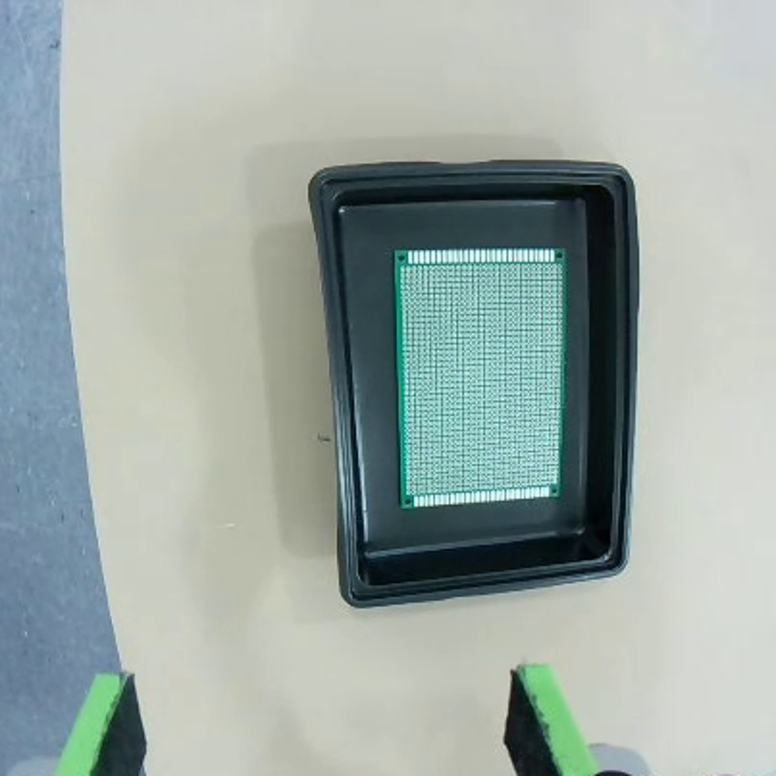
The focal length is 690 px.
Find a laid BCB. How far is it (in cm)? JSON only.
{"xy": [484, 380], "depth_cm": 31.2}
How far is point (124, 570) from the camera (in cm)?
33.7
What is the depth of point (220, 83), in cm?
26.8
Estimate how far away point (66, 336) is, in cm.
115.2
